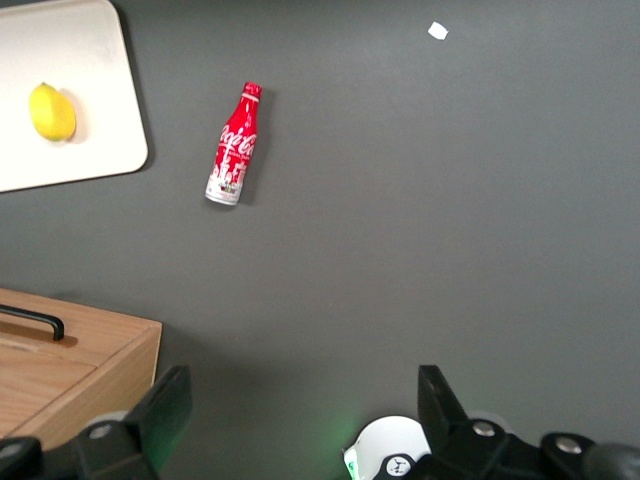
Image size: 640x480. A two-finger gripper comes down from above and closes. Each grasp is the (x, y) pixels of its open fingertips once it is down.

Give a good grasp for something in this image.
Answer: [[217, 137], [259, 152]]

